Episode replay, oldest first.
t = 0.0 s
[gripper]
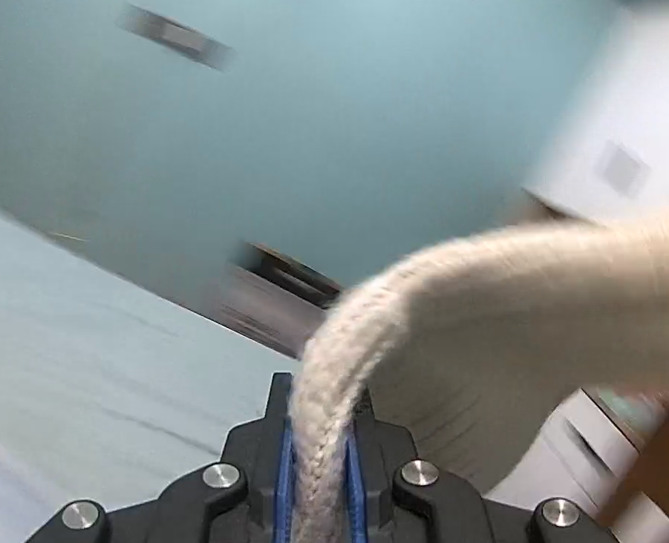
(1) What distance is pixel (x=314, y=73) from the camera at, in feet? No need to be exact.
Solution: around 5 feet
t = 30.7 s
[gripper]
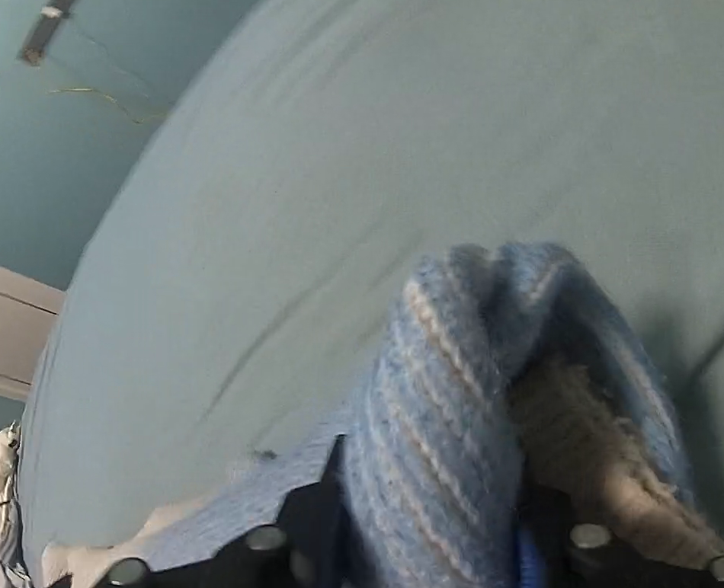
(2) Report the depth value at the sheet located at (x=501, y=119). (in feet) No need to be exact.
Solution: around 1 foot
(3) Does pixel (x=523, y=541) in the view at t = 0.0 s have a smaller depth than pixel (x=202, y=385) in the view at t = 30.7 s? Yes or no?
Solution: yes
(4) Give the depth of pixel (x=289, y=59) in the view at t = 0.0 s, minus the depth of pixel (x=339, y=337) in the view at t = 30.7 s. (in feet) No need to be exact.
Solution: 4 feet
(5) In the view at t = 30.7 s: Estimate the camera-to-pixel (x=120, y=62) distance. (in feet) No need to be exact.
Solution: around 4 feet
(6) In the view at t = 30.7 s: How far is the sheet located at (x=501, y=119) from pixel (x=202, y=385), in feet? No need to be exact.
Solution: around 1 foot
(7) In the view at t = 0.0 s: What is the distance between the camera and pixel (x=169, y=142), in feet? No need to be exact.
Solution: around 5 feet
